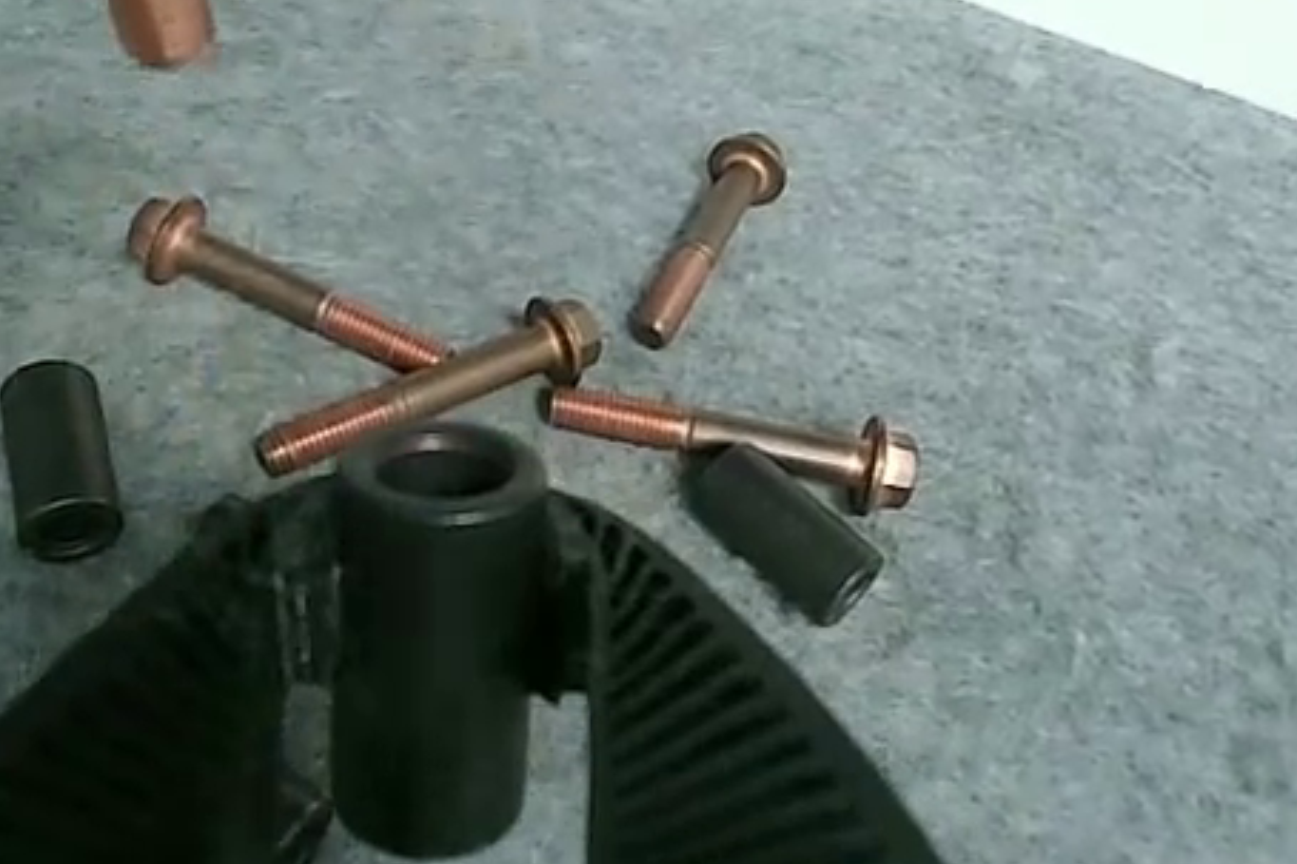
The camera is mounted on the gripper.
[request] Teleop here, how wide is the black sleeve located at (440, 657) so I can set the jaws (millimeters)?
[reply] 21 millimeters.
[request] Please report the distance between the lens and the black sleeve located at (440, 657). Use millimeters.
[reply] 116 millimeters.
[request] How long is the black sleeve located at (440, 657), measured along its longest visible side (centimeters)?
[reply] 4.1 centimeters.
